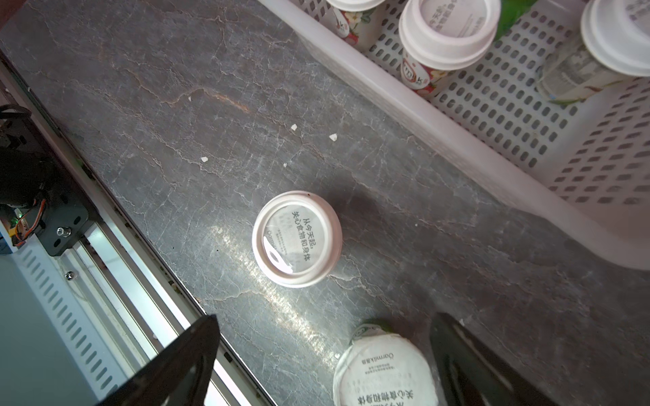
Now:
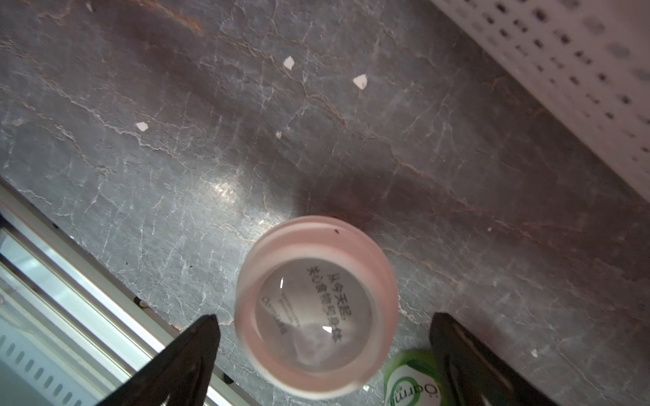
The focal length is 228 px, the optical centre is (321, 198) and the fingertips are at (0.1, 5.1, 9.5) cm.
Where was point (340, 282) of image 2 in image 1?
[310, 224]
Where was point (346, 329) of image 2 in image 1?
[312, 253]
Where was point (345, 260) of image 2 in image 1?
[314, 206]
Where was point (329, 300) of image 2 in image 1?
[304, 236]
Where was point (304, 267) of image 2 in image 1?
[290, 211]
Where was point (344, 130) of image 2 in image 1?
[323, 163]
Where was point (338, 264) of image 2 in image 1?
[310, 208]
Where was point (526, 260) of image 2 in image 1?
[443, 247]
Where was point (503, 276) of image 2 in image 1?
[430, 259]
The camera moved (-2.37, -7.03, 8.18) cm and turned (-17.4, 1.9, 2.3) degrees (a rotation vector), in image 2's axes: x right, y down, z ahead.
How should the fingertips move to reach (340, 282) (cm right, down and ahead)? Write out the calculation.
Same point in image 1: (310, 224)
Lens distortion: small
Corrected for the turn = (310, 224) rotated by (17.4, -1.9, -2.3) degrees = (302, 155)
Parallax in y = 155 - 282 = -127 px
Pixels from centre = 155 - 198 = -43 px
Depth = (focal length * move down - pixels from centre * move ahead) / parallax = (228 * (-7.03) - (-43) * 8.18) / (-127) = (-1602.84 - (-351.74)) / (-127) = -1251.1 / (-127) = 9.9 cm
Right of the camera ~ 0.8 cm
Down from the camera ~ 3.4 cm
From the fingertips = (right, down, depth) - fingertips = (0.8, 3.4, 9.9) - (0.1, 5.1, 9.5) = (0.7, -1.7, 0.4) cm
Would the fingertips close on that exact spot? maybe
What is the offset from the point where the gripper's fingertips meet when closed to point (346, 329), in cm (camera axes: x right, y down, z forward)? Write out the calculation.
Same point in image 1: (312, 253)
Lens distortion: small
Corrected for the turn = (312, 253) rotated by (17.4, -1.9, -2.3) degrees = (305, 183)
Parallax in y = 183 - 329 = -146 px
Pixels from centre = 183 - 198 = -15 px
Depth = (focal length * move down - pixels from centre * move ahead) / parallax = (228 * (-7.03) - (-15) * 8.18) / (-146) = (-1602.84 - (-122.7)) / (-146) = -1480.14 / (-146) = 10.1 cm
Right of the camera ~ 1.1 cm
Down from the camera ~ 5.4 cm
From the fingertips = (right, down, depth) - fingertips = (1.1, 5.4, 10.1) - (0.1, 5.1, 9.5) = (1.0, 0.3, 0.6) cm
Would the fingertips close on that exact spot? yes
